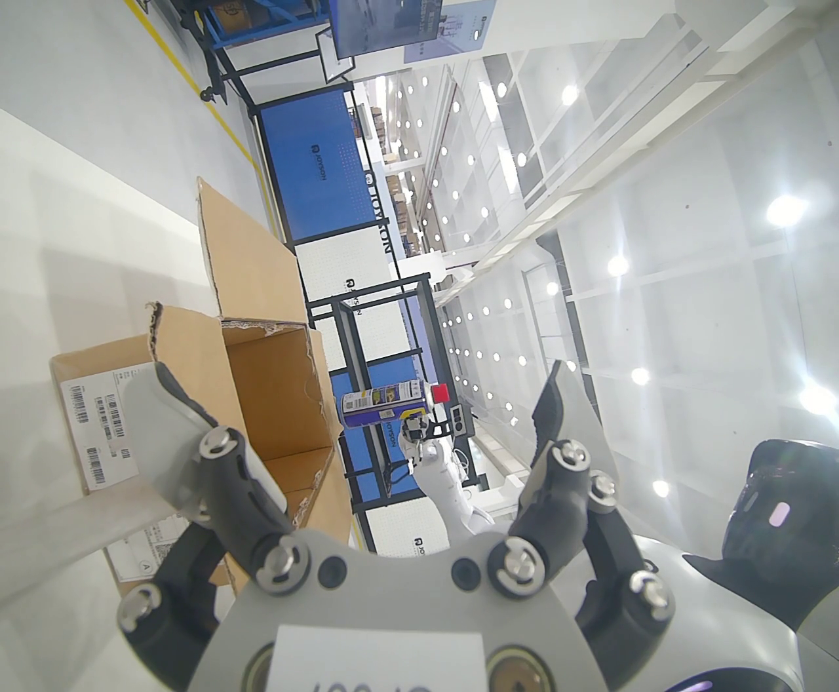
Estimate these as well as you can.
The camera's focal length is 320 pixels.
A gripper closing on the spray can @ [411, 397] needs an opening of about 0.066 meters.
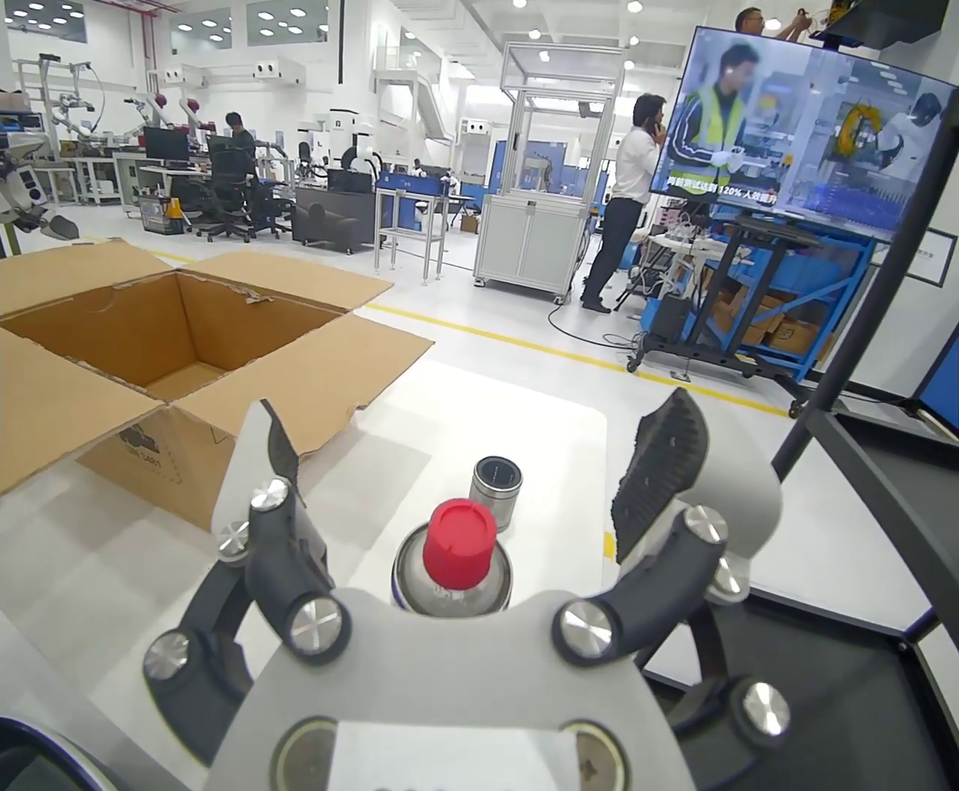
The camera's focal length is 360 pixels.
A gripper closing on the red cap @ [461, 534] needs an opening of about 0.031 meters.
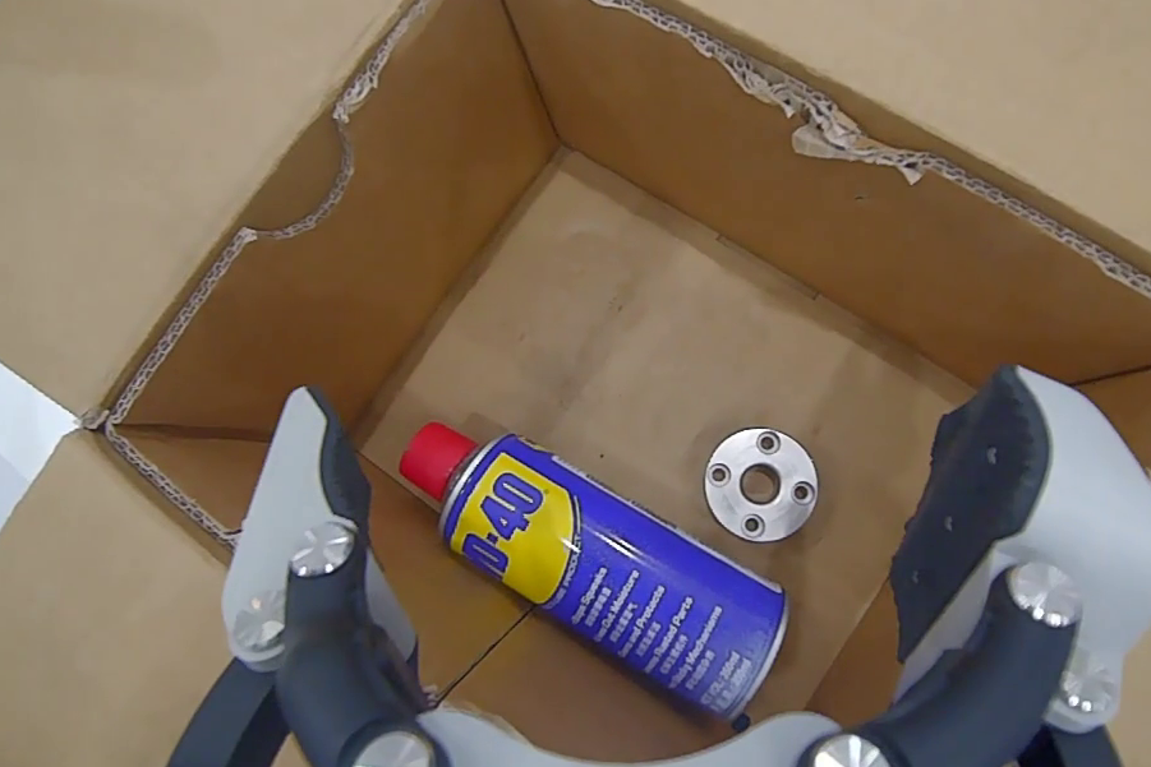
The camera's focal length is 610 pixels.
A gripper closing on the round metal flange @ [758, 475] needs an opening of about 0.058 meters.
